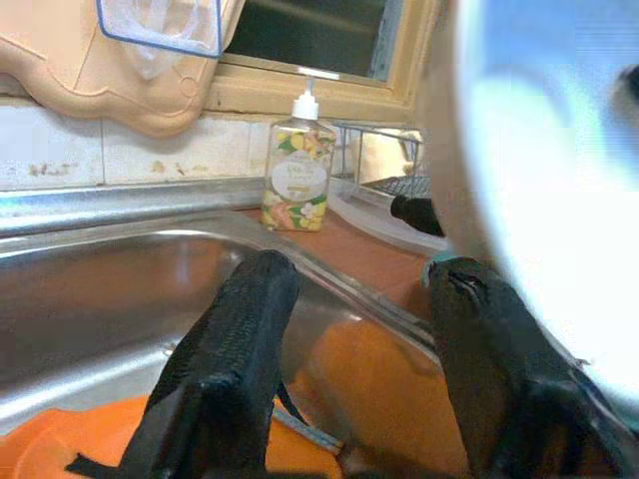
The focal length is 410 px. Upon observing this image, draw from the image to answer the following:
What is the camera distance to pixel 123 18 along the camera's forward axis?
355 millimetres

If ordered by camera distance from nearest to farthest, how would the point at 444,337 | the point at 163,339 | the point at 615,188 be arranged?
the point at 444,337, the point at 615,188, the point at 163,339

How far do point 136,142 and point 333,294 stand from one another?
0.287 meters

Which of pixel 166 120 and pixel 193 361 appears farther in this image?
pixel 166 120

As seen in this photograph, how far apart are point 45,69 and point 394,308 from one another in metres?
0.382

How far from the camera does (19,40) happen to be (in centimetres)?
34.5

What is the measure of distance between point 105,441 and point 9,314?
134 mm

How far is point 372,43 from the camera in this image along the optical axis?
75.6 centimetres

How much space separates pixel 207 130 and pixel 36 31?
19.4 cm

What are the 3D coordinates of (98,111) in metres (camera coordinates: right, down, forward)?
(-0.227, -0.132, 0.400)

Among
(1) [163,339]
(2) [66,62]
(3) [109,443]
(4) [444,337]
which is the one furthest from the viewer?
(1) [163,339]

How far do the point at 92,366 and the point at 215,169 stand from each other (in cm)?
27.4

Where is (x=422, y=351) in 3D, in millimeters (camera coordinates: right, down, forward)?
(75, 83, 304)

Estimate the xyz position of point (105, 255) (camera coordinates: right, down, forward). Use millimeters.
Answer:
(-204, 13, 372)

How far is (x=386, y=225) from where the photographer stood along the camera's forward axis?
0.511m

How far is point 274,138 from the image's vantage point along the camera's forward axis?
451mm

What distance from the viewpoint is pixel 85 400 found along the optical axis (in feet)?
1.220

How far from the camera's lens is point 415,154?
0.582 metres

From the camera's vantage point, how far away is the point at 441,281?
0.091 meters

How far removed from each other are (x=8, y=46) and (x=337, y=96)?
440 mm

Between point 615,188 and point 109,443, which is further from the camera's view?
point 109,443

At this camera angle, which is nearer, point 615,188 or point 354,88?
point 615,188

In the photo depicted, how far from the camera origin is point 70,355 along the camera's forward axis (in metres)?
0.376
